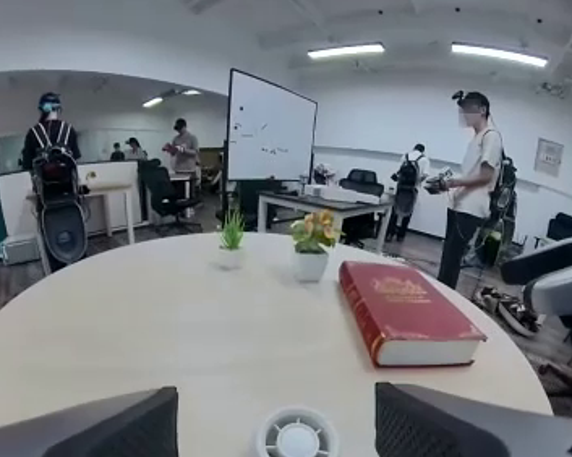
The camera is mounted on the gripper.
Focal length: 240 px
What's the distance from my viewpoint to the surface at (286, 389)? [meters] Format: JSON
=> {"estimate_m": 0.24}
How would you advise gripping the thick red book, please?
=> Firmly, keeping its covers closed
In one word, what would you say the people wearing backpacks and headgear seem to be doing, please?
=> Testing
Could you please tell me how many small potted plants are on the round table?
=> Two potted plants
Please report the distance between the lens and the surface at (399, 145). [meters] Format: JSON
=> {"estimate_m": 4.24}
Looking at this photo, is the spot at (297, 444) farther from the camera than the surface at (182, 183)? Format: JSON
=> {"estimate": false}
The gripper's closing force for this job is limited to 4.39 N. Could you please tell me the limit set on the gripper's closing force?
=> 4.39 N
